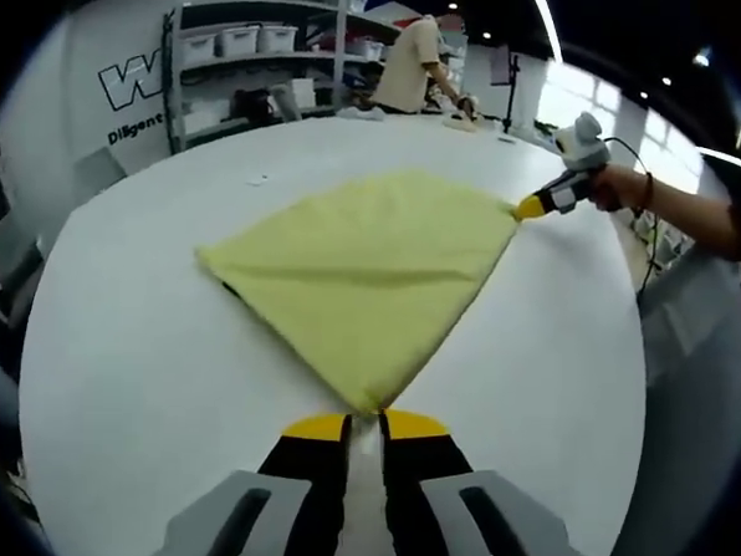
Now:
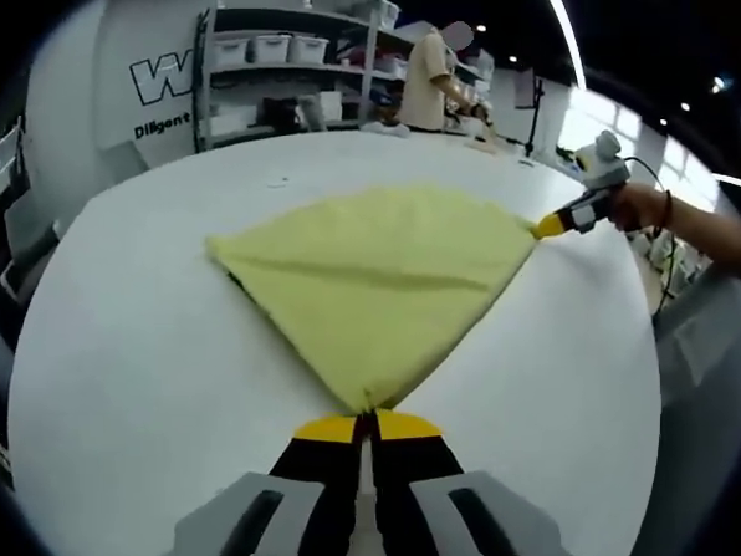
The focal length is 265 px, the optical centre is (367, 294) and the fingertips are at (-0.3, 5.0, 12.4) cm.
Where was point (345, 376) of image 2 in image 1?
[346, 377]
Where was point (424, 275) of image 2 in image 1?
[411, 270]
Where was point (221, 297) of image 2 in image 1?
[217, 306]
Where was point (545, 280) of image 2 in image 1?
[528, 263]
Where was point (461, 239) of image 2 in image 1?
[445, 228]
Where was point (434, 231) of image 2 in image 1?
[417, 222]
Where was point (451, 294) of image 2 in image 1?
[439, 286]
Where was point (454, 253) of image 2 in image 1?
[439, 243]
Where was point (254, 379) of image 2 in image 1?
[253, 384]
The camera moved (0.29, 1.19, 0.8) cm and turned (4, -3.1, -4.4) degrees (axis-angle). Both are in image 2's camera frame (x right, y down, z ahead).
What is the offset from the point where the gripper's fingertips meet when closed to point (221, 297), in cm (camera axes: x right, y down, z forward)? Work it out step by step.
In image 1: (217, 306)
Lens distortion: large, but it mostly cancels out here
With the camera's turn undone = (217, 306) rotated by (-4, 3.1, 4.4) degrees = (234, 313)
Shift in y = 313 − 297 = 16 px
Pixels from centre = 313 − 294 = 19 px
Depth = (focal length × move down − pixels from centre × move ahead) ÷ shift = (265 × 1.19 − 19 × 0.8) ÷ 16 = (315.35 − 15.2) ÷ 16 = 300.15 ÷ 16 = 18.8 cm
Right of the camera ≈ -11.6 cm
Down from the camera ≈ 0.2 cm
Offset = (right, down, depth) − fingertips = (-11.6, 0.2, 18.8) − (-0.3, 5.0, 12.4) = (-11.3, -4.8, 6.4) cm
Is that point where the fingertips would close? no
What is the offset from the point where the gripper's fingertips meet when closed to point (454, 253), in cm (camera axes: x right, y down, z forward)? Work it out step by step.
In image 1: (439, 243)
Lens distortion: small
With the camera's turn undone = (439, 243) rotated by (-4, 3.1, 4.4) degrees = (457, 267)
Shift in y = 267 − 253 = 14 px
Pixels from centre = 267 − 294 = -27 px
Depth = (focal length × move down − pixels from centre × move ahead) ÷ shift = (265 × 1.19 − (-27) × 0.8) ÷ 14 = (315.35 − (-21.6)) ÷ 14 = 336.95 ÷ 14 = 24.1 cm
Right of the camera ≈ 8.3 cm
Down from the camera ≈ -4.0 cm
Offset = (right, down, depth) − fingertips = (8.3, -4.0, 24.1) − (-0.3, 5.0, 12.4) = (8.6, -9.0, 11.7) cm
Is that point where the fingertips would close? no
